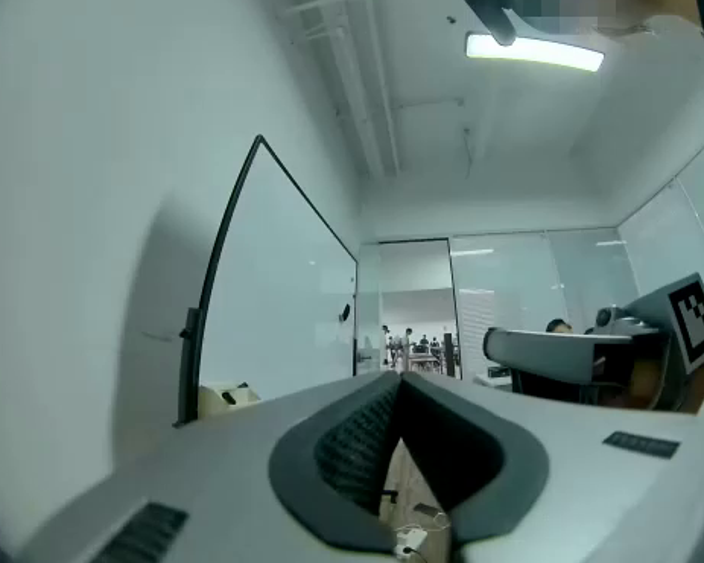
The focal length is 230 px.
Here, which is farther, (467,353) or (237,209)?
(467,353)

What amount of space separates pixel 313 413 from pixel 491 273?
2659 mm

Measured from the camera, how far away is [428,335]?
2553mm

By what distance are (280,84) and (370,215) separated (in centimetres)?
193.2

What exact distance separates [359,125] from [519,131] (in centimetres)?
205.9

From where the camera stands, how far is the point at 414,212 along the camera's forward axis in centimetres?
275.3

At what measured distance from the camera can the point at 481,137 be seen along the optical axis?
215.5 cm

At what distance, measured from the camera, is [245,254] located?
0.634 metres

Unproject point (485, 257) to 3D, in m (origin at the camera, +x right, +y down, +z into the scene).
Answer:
(1.508, -0.253, 2.295)

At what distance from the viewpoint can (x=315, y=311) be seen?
1040 mm

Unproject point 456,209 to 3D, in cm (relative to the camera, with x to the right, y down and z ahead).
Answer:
(130.1, -91.1, 257.4)

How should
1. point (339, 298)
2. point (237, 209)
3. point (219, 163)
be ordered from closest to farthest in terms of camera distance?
point (237, 209), point (219, 163), point (339, 298)

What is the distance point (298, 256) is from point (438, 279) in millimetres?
2020

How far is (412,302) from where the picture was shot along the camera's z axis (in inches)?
105.96

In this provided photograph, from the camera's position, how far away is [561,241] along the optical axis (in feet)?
6.656

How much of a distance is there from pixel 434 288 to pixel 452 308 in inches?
12.85

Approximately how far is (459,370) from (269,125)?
8.452ft

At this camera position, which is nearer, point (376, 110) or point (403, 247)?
point (376, 110)

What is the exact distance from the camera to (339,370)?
1.266 metres

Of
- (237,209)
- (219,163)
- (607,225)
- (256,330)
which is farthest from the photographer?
(607,225)

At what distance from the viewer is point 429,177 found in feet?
9.274

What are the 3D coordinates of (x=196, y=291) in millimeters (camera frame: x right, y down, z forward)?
(-556, 43, 779)

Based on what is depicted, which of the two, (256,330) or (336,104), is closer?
(256,330)
